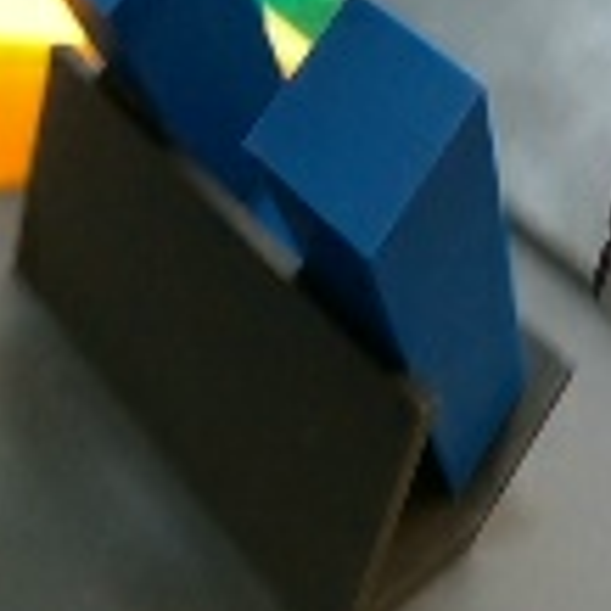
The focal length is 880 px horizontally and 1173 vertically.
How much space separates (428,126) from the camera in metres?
0.14

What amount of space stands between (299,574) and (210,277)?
0.05 m

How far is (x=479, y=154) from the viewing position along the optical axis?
0.15 m

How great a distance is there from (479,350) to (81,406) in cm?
9.2

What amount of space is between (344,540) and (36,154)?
0.11 m

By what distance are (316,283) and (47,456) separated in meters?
0.07

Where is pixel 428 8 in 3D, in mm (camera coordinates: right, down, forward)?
(65, -118, 454)

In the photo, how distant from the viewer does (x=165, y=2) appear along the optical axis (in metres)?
0.18

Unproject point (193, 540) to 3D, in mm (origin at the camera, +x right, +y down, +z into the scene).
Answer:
(-23, 38, 192)

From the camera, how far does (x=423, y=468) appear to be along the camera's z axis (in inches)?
8.73

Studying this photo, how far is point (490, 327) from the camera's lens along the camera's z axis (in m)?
0.19

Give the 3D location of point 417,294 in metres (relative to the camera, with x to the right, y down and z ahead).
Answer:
(0.020, -0.002, 0.155)

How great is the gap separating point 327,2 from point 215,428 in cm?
23.6

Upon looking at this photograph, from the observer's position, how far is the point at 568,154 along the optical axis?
400 millimetres

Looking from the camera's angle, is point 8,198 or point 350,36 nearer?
point 350,36

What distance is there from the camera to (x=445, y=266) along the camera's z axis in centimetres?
15.9

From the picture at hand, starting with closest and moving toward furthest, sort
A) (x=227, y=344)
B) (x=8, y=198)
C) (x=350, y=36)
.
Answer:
1. (x=350, y=36)
2. (x=227, y=344)
3. (x=8, y=198)

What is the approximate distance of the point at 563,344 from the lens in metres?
0.33

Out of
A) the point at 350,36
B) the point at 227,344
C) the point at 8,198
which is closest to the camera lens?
the point at 350,36

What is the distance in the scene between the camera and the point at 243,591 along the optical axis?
0.612ft

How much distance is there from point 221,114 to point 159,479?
0.211 feet

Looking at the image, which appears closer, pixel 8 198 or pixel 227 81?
pixel 227 81

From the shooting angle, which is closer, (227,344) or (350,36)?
(350,36)
